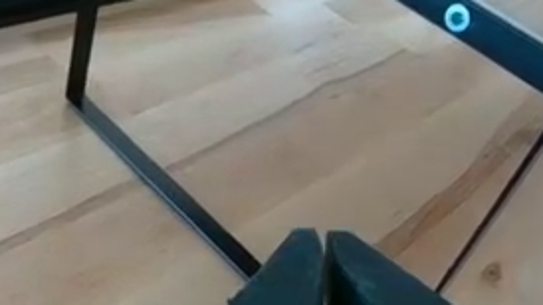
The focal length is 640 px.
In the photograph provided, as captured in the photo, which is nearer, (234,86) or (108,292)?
(108,292)

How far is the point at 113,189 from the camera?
29.9cm

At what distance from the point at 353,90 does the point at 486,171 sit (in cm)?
9.7

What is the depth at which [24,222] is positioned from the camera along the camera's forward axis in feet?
0.891

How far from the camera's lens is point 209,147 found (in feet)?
1.126

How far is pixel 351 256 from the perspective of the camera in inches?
3.66

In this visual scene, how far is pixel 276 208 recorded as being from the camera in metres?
0.320

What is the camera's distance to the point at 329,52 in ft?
1.470

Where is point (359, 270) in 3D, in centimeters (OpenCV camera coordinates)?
(1.2, 1.6, 8.7)

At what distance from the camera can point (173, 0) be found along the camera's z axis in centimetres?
45.6

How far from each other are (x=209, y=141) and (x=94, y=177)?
0.070 m

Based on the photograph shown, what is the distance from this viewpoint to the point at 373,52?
46.0 cm

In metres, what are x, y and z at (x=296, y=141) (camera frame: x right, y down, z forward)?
(0.014, -0.006, 0.365)

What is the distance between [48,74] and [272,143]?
0.429ft

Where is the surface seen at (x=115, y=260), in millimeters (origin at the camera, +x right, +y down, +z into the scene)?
(-65, 45, 267)

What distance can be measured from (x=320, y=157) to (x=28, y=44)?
0.182m

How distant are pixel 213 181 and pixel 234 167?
0.69 inches

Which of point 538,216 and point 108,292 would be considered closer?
point 108,292

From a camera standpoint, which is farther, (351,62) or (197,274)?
(351,62)

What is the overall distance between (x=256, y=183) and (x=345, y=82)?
0.126m

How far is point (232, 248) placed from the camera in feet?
0.941
